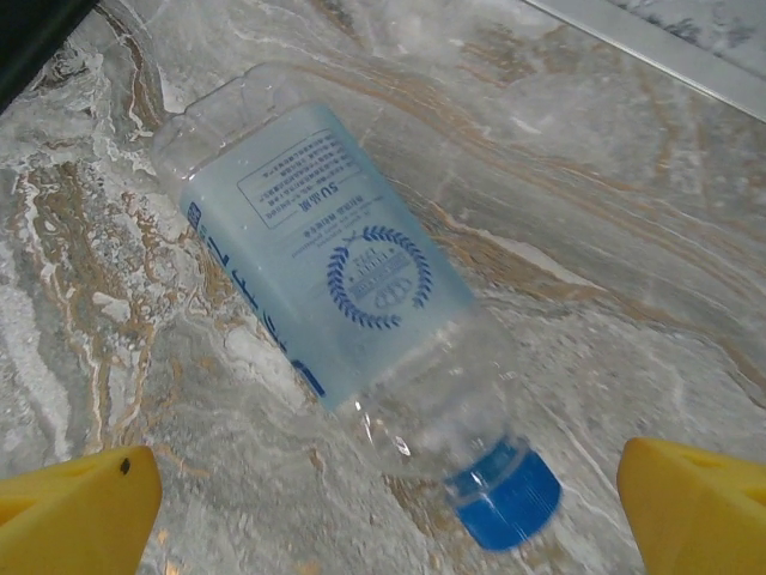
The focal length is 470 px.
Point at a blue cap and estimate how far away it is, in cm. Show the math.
Pixel: (509, 494)
Opposite edges: (464, 526), (546, 466)
Size in the image = √((546 − 464)² + (526 − 466)²) = 102 px
Actual size ≈ 3.1 cm
Depth = focal length × actual size / size in the image = 470 × 3.1 / 102 = 14.3 cm
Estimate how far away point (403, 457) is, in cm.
12.8
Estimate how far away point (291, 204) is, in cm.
13.0
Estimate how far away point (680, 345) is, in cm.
19.1
